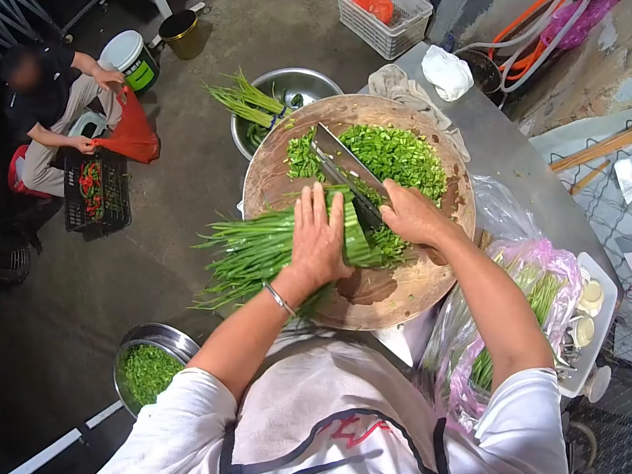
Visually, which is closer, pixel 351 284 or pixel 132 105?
pixel 351 284

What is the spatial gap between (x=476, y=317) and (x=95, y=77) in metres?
1.589

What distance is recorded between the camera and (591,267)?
0.526 metres

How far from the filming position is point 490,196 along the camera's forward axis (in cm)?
61.5

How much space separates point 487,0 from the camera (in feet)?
2.919

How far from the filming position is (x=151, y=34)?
4.618ft

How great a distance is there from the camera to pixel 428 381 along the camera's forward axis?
0.550m

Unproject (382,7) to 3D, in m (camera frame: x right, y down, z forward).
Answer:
(0.336, -1.209, 1.186)

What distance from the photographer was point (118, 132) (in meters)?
1.165

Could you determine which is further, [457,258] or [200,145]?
[200,145]

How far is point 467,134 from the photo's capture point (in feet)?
2.257

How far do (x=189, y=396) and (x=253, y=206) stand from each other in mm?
372

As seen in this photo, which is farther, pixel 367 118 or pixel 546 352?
pixel 367 118

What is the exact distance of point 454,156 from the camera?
0.568 meters

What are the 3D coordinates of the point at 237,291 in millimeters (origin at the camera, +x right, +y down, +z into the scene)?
(-147, 103, 538)

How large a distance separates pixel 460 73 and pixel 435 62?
0.238ft

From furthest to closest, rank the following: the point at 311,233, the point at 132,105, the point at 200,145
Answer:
1. the point at 200,145
2. the point at 132,105
3. the point at 311,233

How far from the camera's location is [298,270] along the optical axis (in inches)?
17.45

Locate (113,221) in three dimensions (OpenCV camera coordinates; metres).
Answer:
(-1.057, -0.060, 1.276)

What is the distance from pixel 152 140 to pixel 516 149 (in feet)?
5.354

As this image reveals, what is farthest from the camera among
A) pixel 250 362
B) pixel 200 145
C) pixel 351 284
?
pixel 200 145

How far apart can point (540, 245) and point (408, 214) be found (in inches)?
12.32

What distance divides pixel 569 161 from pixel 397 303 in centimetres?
76.3
